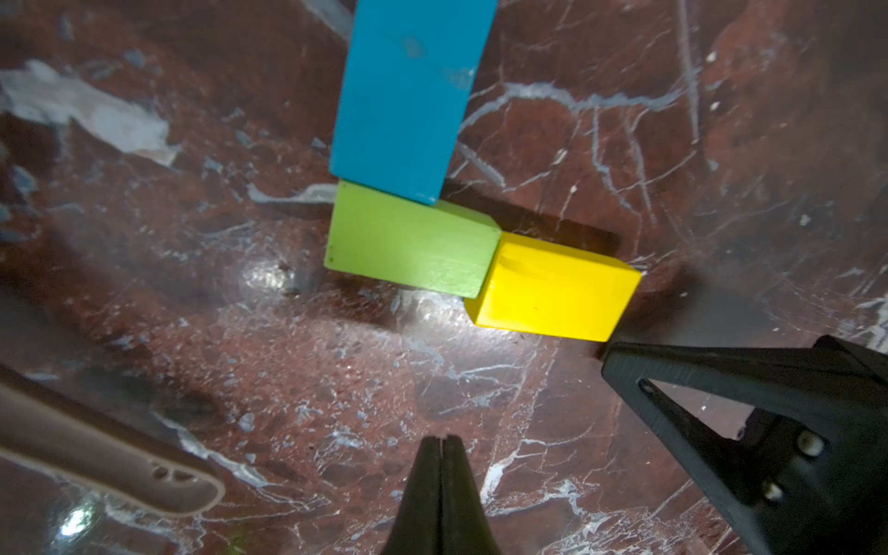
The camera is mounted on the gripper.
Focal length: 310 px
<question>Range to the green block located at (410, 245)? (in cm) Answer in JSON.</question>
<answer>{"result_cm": 9.2}</answer>
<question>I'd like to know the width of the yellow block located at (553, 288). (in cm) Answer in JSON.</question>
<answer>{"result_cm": 3.1}</answer>
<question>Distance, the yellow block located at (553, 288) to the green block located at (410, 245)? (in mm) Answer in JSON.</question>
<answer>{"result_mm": 52}</answer>
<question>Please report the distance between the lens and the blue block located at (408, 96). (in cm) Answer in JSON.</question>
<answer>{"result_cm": 7.4}</answer>
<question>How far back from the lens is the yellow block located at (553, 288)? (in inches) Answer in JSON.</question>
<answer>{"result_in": 4.3}</answer>
